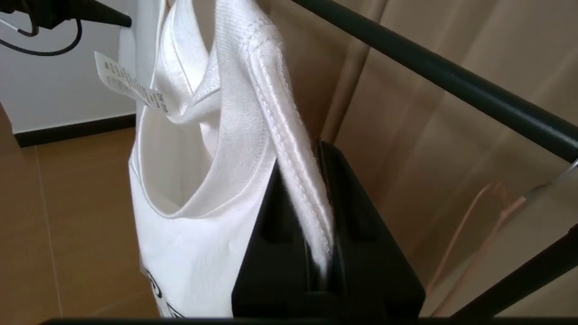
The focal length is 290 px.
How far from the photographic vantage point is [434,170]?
614mm

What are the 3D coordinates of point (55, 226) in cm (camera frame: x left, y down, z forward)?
(111.9, 29.7, 136.8)

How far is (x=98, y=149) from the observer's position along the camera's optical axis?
1798 millimetres

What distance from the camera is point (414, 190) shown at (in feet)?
2.18

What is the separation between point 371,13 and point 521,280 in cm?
54.1

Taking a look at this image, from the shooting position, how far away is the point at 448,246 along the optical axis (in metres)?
0.64

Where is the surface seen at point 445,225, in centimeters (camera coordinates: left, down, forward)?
(-35.1, 13.6, 64.4)

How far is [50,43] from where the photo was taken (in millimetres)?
1460

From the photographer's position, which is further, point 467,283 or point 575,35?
point 467,283

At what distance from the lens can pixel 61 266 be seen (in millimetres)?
1235

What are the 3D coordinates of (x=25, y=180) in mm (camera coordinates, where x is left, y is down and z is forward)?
(1414, 84, 1529)

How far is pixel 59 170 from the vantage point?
1.62 meters

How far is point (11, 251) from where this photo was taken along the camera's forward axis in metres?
1.25

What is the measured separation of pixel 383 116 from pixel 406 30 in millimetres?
187

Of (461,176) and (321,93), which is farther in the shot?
(321,93)

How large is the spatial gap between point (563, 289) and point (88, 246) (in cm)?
162.2

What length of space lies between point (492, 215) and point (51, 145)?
221.1 cm

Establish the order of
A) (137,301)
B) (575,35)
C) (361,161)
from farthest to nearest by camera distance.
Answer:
(137,301)
(361,161)
(575,35)

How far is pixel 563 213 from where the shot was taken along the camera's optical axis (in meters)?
0.45

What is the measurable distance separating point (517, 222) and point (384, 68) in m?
0.39

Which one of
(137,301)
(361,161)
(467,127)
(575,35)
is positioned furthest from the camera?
(137,301)

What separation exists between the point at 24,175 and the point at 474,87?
2066mm
